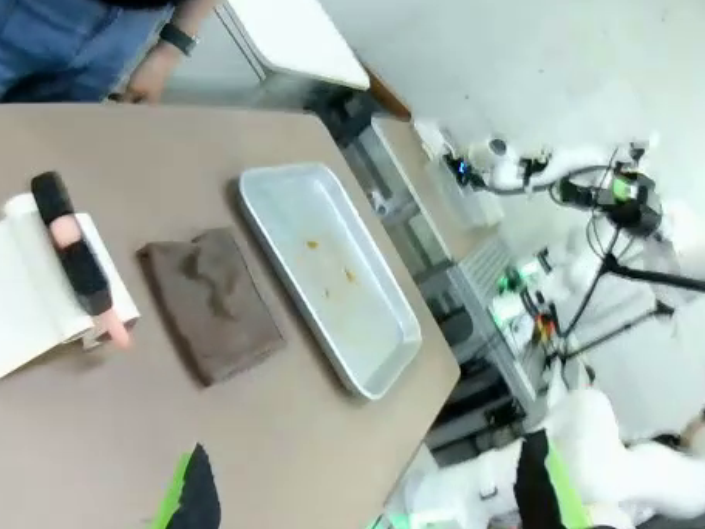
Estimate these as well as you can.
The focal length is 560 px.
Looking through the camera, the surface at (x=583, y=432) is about 0.829 metres away.
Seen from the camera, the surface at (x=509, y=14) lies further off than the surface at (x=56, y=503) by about 2.973 metres.
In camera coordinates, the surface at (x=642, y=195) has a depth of 0.692 metres.
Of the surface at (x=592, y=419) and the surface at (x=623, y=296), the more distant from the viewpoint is the surface at (x=623, y=296).
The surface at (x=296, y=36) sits 1.281 metres from the camera.
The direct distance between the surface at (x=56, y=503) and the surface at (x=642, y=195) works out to 0.754 metres.
